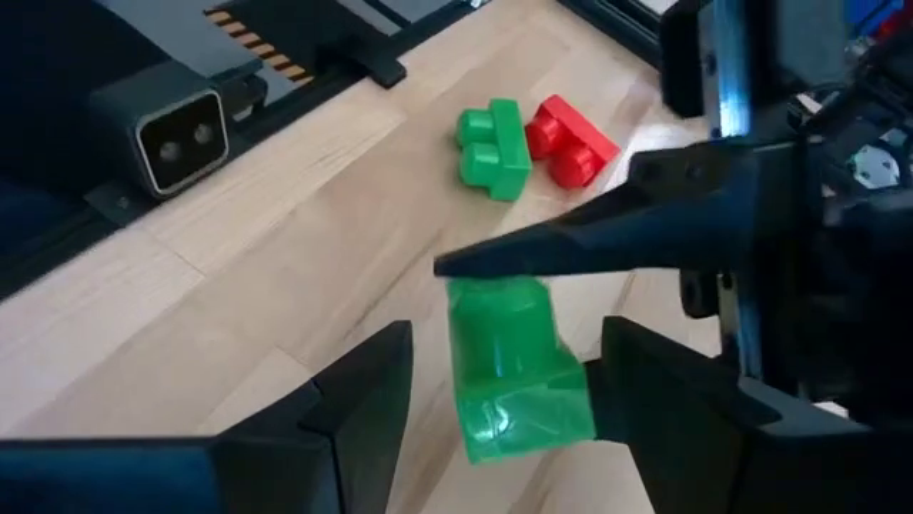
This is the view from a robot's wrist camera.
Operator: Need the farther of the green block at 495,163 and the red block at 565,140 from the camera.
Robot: red block
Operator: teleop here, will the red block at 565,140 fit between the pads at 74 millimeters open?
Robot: Yes.
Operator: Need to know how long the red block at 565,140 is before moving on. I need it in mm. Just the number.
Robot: 60
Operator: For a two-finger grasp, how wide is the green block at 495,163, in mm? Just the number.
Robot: 41
